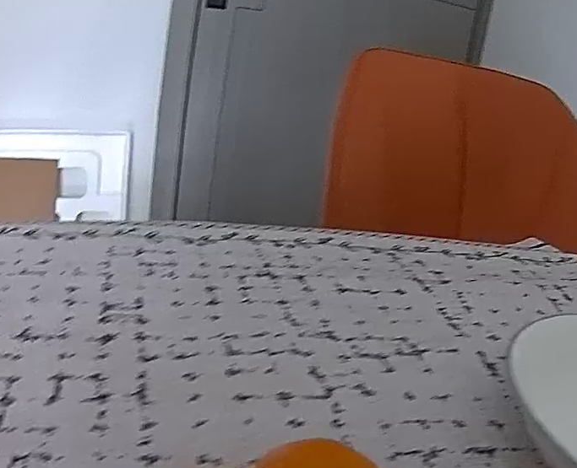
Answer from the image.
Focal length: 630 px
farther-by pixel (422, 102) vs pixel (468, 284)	346 mm
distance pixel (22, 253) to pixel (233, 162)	1347 mm
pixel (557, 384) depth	318 mm
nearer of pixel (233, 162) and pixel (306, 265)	pixel (306, 265)
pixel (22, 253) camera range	421 mm
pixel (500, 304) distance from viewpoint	440 mm
